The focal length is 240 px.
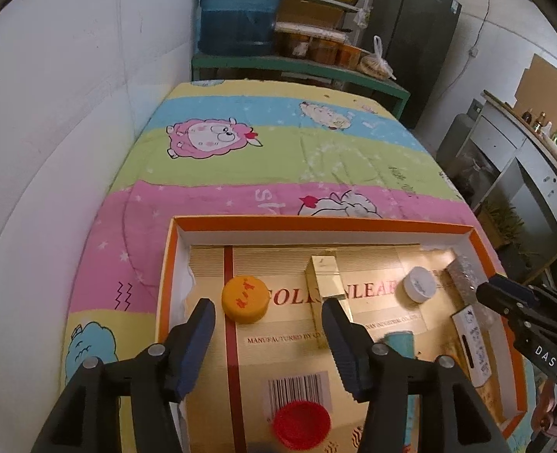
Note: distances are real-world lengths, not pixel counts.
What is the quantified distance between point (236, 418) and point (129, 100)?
0.35 m

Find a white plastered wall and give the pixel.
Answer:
[61, 126]

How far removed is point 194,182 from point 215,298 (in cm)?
12.3

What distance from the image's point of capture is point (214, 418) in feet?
0.31

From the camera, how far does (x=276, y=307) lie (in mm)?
148

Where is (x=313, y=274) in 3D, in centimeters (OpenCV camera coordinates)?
(2.3, 3.1, 15.2)

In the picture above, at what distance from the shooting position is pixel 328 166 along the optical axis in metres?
0.27

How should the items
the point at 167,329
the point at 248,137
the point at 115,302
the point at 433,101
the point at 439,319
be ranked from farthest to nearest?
the point at 433,101 > the point at 248,137 > the point at 439,319 > the point at 115,302 > the point at 167,329

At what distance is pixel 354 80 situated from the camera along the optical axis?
707 millimetres

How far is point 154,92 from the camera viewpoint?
0.33m

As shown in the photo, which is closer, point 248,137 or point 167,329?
point 167,329

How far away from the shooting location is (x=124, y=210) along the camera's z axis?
18.3 centimetres

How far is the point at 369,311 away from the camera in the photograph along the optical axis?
0.509ft

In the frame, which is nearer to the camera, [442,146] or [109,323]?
[109,323]

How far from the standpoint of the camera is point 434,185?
11.90 inches

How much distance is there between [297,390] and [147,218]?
17.3cm

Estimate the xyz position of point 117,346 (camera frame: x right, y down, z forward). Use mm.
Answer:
(-104, 76, 112)

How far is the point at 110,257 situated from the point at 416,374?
205mm
